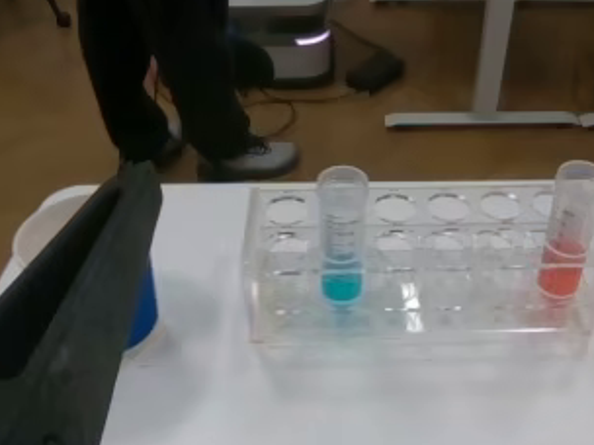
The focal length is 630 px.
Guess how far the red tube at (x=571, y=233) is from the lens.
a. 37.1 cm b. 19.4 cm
a
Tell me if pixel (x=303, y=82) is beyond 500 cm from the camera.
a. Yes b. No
b
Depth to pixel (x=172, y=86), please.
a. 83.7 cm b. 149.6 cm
b
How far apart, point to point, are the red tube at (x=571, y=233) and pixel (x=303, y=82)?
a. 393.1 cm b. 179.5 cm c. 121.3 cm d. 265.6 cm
b
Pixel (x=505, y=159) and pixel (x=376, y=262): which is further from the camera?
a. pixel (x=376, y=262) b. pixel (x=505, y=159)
b
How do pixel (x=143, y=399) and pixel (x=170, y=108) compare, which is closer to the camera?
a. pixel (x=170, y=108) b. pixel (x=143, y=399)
b
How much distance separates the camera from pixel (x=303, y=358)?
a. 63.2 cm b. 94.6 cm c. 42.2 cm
c
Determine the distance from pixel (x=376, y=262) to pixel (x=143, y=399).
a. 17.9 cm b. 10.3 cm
a
